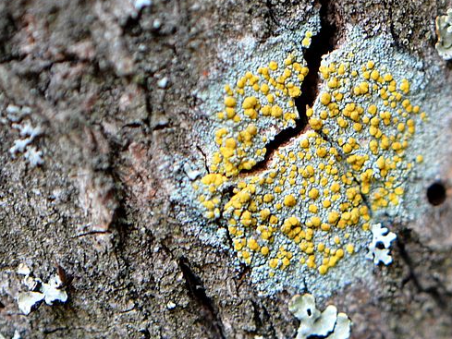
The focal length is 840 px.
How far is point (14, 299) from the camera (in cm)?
4.9
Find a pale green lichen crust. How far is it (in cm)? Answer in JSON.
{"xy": [315, 163], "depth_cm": 4.8}
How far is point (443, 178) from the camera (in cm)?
5.1
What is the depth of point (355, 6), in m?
0.05
